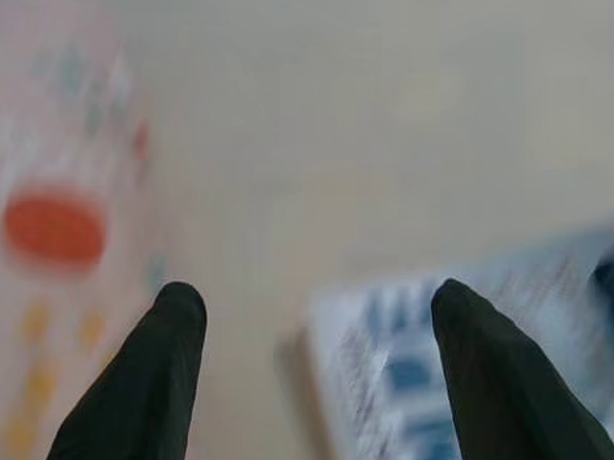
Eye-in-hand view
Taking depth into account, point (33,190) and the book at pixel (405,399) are 21.7 cm apart.
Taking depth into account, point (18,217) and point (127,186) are 8.5 cm apart.
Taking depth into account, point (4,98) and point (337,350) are 24.2 cm apart.
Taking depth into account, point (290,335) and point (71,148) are 16.8 cm apart.
